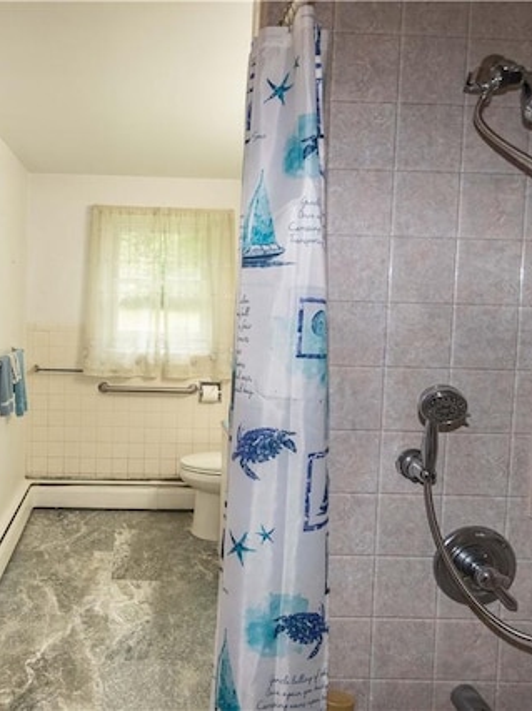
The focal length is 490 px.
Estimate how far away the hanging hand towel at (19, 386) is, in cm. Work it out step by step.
Edges: (17, 348), (22, 416)
True size ≈ 36.6 cm
Size in pixels = √((22 - 17)² + (416 - 348)²) = 68 px
Depth = focal length · true size / size in pixels = 490 · 36.6 / 68 = 263.7 cm
